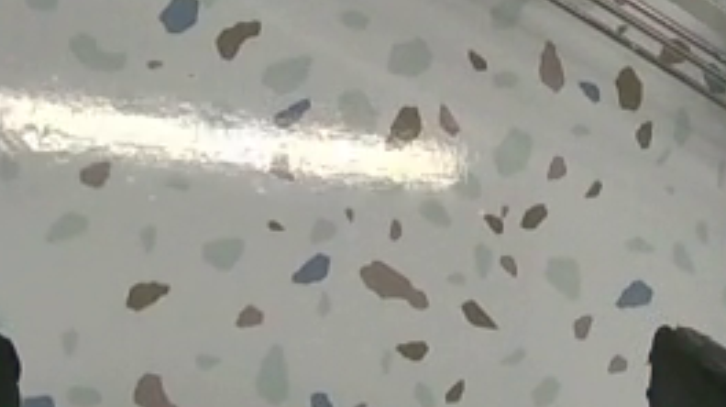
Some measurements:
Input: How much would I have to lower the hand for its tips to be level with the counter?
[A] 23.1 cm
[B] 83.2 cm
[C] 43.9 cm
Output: A
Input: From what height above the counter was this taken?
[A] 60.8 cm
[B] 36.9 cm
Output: B
